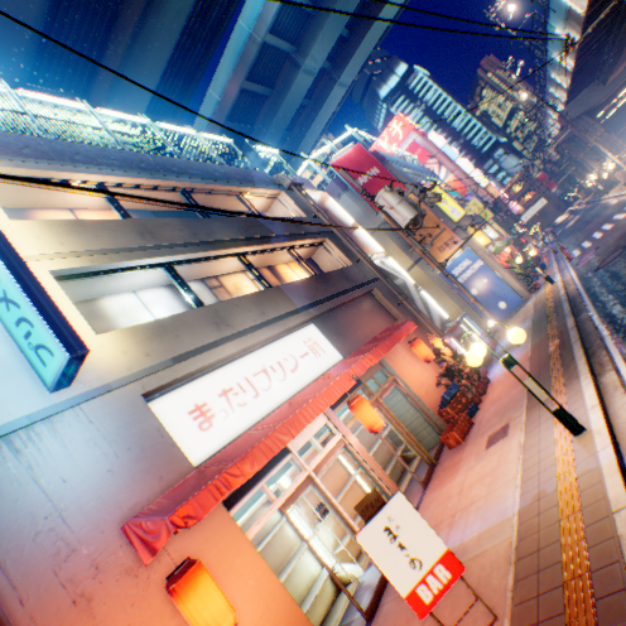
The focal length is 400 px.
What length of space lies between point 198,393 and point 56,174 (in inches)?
252

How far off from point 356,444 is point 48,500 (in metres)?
6.15

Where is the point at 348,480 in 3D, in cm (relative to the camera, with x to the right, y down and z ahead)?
(99, 442, 1096)

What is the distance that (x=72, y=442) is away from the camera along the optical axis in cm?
608

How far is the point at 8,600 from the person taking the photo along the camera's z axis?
4.69 m

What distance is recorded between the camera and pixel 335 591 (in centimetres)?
895

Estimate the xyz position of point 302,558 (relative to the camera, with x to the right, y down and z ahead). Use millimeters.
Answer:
(-200, 5257, 9011)

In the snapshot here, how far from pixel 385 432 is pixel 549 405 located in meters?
5.54

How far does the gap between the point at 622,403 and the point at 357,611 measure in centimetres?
605

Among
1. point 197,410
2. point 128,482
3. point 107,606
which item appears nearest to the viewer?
point 107,606

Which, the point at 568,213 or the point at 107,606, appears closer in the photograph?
the point at 107,606

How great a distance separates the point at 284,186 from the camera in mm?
18100

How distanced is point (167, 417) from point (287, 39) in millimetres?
30673

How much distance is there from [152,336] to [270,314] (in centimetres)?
349

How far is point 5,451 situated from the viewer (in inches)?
219

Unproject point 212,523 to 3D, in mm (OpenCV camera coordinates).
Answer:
(-1511, 3192, 6457)

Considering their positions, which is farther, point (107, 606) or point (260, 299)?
point (260, 299)

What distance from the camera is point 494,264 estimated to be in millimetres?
22697

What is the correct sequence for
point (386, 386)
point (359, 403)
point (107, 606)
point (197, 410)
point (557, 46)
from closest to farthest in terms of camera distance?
point (107, 606), point (197, 410), point (359, 403), point (386, 386), point (557, 46)

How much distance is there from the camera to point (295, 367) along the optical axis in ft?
34.4

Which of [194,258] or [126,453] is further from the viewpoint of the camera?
[194,258]

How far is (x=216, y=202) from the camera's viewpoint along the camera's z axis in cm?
1509

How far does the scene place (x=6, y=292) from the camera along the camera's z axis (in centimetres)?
638
